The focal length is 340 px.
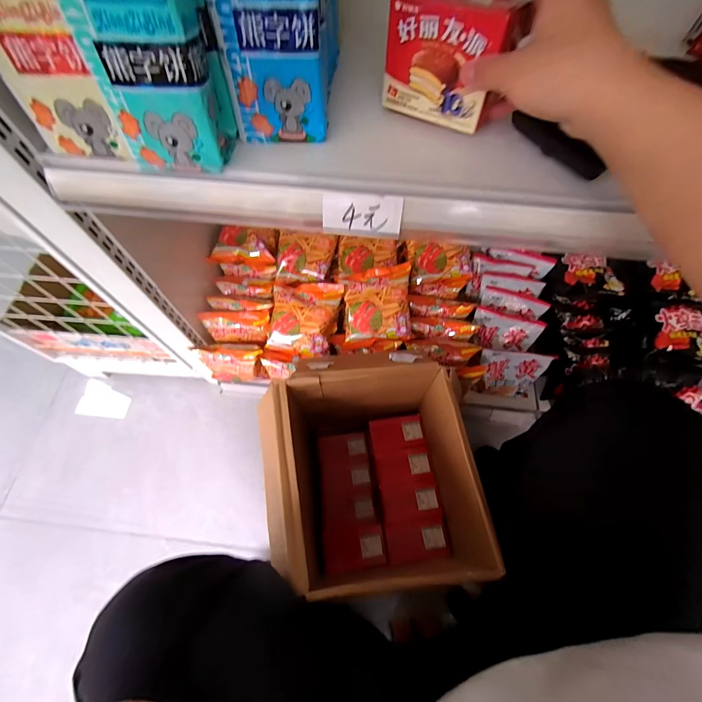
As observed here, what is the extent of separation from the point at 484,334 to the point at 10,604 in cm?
109.4

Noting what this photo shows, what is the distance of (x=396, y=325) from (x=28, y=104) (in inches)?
20.66

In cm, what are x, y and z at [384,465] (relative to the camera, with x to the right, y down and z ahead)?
(6.4, 21.6, 64.9)

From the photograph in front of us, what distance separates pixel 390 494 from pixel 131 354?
2.040 ft

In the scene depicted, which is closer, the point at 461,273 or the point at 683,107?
the point at 683,107

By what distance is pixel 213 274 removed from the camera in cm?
71.5

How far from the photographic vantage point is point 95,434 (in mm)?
837

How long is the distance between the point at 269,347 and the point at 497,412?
500 millimetres

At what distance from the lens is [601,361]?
673 mm

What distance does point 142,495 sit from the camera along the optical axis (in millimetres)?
783

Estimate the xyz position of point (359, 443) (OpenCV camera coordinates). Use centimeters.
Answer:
(1.9, 20.1, 74.6)

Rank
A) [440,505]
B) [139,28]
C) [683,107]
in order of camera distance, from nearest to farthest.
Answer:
[683,107], [139,28], [440,505]

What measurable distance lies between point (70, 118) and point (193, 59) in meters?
0.135

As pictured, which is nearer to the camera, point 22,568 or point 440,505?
point 440,505

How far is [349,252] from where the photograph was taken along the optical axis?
2.265 ft

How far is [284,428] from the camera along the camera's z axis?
47.9 cm

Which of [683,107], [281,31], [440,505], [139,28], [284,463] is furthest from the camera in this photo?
[440,505]

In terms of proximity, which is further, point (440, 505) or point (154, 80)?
point (440, 505)

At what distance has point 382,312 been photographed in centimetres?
63.5

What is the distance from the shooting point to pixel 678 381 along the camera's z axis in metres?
0.646

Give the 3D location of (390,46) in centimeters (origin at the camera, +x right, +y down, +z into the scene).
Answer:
(3.7, -28.3, 32.0)

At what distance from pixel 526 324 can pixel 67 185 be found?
738 mm

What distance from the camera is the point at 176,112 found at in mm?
281
